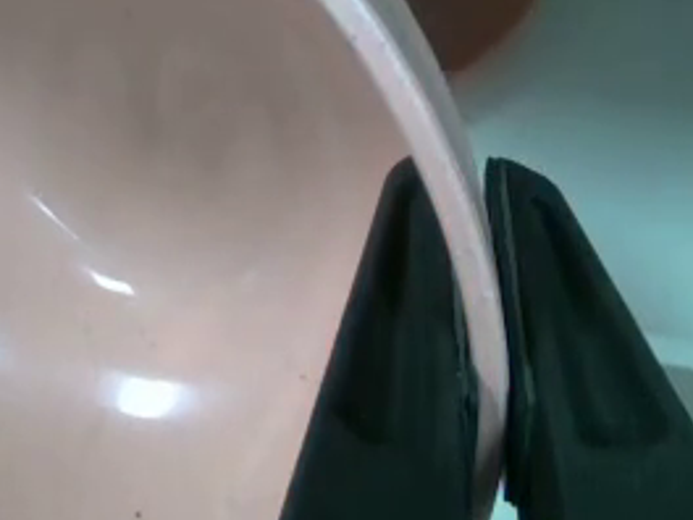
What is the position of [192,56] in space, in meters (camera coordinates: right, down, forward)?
(-0.025, -0.033, 0.142)

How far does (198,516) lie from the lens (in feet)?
0.507

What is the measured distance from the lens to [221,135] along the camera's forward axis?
0.148 m

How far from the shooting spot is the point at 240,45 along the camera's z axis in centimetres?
13.5

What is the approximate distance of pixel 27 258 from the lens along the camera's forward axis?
0.562 feet

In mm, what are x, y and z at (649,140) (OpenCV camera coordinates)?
(105, -41, 289)

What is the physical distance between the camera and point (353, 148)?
0.133m

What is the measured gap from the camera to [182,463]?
6.29 inches

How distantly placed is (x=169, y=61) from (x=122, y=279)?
4.6cm

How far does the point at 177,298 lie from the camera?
0.164 meters

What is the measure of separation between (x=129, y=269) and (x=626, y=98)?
0.202m

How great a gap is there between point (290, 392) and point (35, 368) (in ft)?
0.184

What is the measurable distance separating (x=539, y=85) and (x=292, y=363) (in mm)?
194

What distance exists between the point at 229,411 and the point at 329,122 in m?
0.056

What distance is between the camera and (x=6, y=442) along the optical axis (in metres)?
0.171

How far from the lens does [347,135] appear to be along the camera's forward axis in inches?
5.23

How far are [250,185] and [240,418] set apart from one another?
1.63 inches

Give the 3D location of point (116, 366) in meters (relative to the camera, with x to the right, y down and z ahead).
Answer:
(-0.043, 0.020, 0.170)
